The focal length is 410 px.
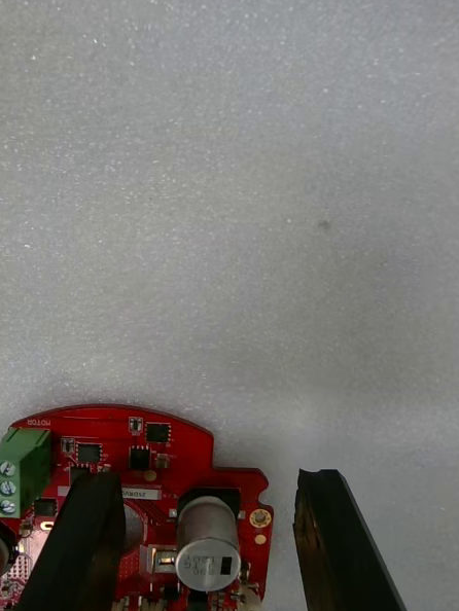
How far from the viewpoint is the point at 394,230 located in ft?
0.320

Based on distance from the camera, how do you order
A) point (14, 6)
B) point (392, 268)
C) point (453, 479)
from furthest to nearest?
1. point (453, 479)
2. point (392, 268)
3. point (14, 6)

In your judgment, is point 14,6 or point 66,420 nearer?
point 14,6

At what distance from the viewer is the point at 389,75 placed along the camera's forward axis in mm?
86

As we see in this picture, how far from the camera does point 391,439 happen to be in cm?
11.8

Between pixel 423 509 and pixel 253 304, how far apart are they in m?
0.087

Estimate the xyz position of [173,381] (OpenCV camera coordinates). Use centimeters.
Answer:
(-1.5, 2.0, 10.6)

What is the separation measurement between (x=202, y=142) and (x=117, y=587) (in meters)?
0.123

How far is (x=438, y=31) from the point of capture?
0.084 meters

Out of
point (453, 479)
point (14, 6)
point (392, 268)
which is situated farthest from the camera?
point (453, 479)

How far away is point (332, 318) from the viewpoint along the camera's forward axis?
0.341 ft

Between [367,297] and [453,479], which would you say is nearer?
[367,297]

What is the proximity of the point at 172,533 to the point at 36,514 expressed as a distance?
38 mm

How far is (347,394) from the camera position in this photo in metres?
0.112

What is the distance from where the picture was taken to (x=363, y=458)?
0.119 meters

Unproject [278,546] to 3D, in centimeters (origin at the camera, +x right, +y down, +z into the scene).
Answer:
(1.5, 7.5, 12.8)

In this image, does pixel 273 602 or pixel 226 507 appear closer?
pixel 226 507

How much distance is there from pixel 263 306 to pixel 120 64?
62 millimetres

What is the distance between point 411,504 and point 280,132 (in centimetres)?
11.5

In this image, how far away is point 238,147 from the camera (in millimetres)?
88

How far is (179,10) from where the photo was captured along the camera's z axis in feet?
0.258

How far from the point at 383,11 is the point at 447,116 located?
0.026 m

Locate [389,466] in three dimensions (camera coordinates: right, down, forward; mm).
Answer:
(47, 47, 121)
